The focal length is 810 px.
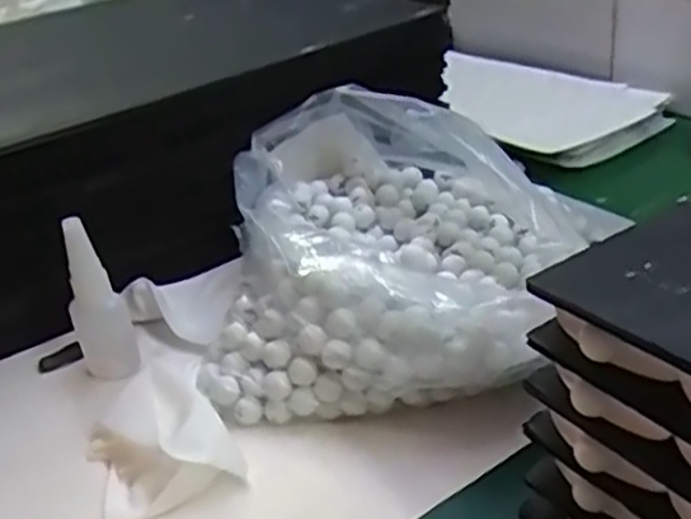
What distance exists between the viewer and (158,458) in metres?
0.407

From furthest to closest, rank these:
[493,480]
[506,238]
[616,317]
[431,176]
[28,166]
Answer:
[431,176], [506,238], [28,166], [493,480], [616,317]

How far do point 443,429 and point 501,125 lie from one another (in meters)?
0.443

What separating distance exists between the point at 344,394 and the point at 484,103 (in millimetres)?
474

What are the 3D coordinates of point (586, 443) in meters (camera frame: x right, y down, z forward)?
(0.097, 0.074, 0.330)

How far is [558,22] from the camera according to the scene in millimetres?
924

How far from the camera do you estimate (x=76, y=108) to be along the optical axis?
635 millimetres

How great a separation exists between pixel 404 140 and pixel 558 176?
0.823 feet

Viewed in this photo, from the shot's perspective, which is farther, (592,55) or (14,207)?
(592,55)

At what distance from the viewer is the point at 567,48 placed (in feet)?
3.108

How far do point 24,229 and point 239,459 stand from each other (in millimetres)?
194

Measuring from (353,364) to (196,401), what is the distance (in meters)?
0.086

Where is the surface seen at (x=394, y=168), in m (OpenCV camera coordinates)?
(0.036, -0.067, 0.599)

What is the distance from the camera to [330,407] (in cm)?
44.9

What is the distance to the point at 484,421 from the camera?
44.6 centimetres

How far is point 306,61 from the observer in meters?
0.604

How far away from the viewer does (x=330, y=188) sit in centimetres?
59.4

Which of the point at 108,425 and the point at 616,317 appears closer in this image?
the point at 616,317

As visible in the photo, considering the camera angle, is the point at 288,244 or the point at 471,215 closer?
the point at 288,244

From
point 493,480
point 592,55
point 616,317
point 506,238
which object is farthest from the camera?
point 592,55

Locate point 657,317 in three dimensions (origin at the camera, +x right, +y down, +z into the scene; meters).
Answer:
(0.110, 0.020, 0.289)

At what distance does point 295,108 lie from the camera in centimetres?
58.4

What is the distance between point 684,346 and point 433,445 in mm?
188
